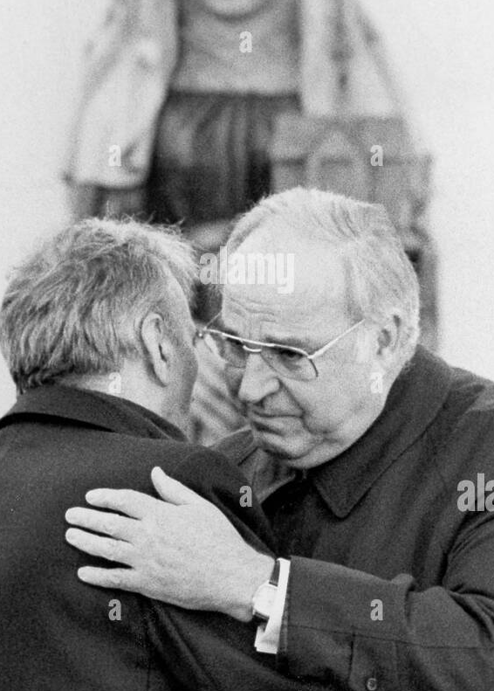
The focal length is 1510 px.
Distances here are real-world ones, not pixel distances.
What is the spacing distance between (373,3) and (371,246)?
1.14m

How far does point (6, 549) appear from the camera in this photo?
7.57ft

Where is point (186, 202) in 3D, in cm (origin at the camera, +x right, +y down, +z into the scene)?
(-15, -35, 368)

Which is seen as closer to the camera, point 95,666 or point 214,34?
point 95,666

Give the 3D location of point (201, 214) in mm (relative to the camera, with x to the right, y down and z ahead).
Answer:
(-112, -319, 3681)

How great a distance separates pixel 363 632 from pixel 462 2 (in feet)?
6.02

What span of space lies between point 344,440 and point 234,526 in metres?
0.38

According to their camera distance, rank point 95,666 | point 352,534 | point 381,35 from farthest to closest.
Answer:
point 381,35 > point 352,534 > point 95,666

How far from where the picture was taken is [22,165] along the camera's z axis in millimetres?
3688

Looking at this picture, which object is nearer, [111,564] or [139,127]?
[111,564]

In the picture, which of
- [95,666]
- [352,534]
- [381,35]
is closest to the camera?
[95,666]

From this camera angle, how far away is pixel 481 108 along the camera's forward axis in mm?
3644

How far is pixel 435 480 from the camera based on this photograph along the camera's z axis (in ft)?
8.85

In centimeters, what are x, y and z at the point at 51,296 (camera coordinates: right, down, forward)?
(-31, -8, 243)

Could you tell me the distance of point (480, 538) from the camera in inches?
102

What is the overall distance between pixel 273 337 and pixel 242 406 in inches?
7.3

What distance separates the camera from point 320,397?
2.66m

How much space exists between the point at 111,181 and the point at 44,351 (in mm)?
1362

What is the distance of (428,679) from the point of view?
236cm

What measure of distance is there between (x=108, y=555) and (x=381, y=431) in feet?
2.16

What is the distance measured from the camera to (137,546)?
2289 mm

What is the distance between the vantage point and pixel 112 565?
2.33m

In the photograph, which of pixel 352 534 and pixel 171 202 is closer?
pixel 352 534
